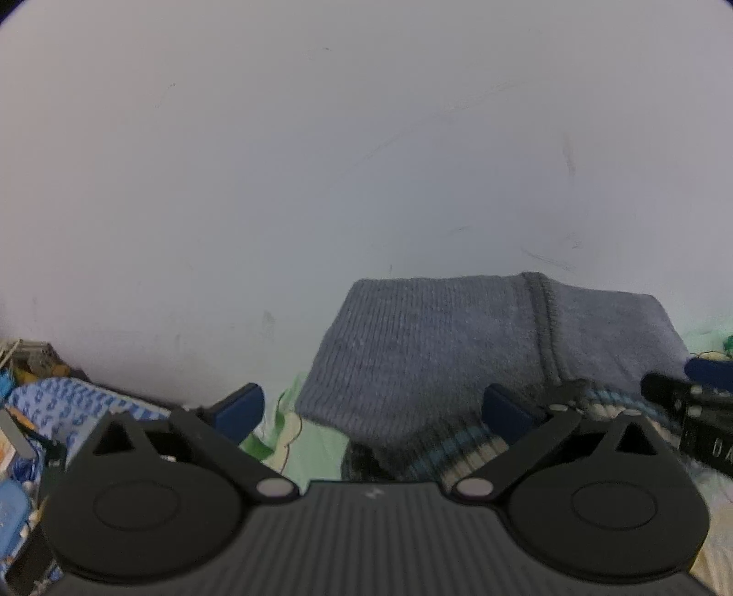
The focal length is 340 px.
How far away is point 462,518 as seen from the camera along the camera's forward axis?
51 millimetres

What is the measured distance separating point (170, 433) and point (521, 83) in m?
0.293

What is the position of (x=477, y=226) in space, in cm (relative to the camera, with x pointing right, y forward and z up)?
(8.5, 27.6, 6.7)

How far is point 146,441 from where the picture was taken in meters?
0.065

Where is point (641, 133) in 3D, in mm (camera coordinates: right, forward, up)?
(235, 206, 153)

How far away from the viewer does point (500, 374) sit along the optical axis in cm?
15.2

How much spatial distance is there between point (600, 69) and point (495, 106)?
0.351 ft

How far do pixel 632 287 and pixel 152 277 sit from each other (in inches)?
21.02

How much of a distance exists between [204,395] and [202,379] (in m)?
0.035

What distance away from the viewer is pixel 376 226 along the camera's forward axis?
28.2cm

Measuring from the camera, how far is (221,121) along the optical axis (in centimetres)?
23.3

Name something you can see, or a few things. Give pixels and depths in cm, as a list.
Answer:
- grey knit sweater [440,349]: 15.9 cm
- white wall [321,161]: 25.3 cm

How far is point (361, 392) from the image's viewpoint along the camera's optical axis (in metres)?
0.136

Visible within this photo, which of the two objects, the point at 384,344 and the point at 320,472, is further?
the point at 320,472

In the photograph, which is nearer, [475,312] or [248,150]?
[475,312]

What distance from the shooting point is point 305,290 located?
32.3 centimetres

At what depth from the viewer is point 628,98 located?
0.191 metres

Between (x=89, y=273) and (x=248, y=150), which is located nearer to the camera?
(x=248, y=150)
